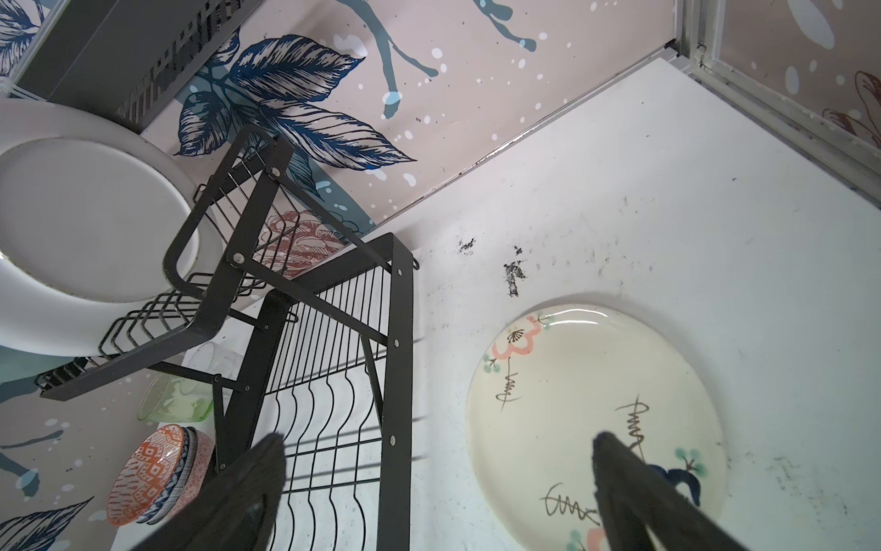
### If the right half of the photo were blacked out, could you still see the white plate @ (x=576, y=373)?
a) no b) yes
a) no

### Poking the white plate @ (x=576, y=373) so it moves away from the image's vertical centre line: right or left side?
a) left b) right
a) left

